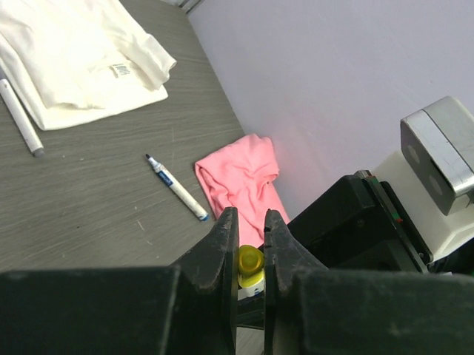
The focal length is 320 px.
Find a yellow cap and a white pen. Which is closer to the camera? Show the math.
Yellow cap: at (251, 255), depth ≈ 12.4 cm
White pen: at (159, 169), depth ≈ 46.7 cm
Compare the depths: 12.4 < 46.7
Closer: yellow cap
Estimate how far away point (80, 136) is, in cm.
39.1
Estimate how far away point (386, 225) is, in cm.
16.2
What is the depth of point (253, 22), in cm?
73.0
